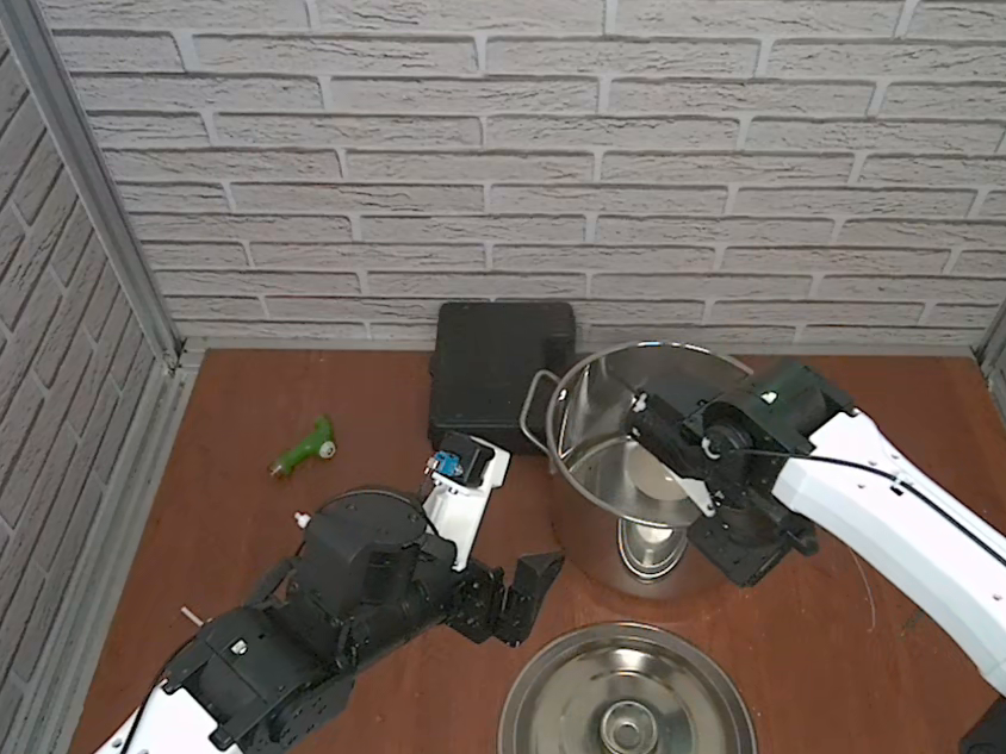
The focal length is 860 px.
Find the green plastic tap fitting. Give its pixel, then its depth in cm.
(318, 441), 109.7 cm
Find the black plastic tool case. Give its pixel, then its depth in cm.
(486, 354), 116.0 cm
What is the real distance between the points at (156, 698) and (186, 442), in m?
0.707
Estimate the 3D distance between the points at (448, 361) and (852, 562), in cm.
70.5
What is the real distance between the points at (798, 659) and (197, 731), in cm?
66.9
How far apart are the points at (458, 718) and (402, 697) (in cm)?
6.5
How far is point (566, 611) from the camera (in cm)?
97.5
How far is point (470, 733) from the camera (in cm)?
88.8
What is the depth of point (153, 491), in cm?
107.9
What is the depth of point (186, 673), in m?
0.493
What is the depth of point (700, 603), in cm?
98.3
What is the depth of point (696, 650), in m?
0.941
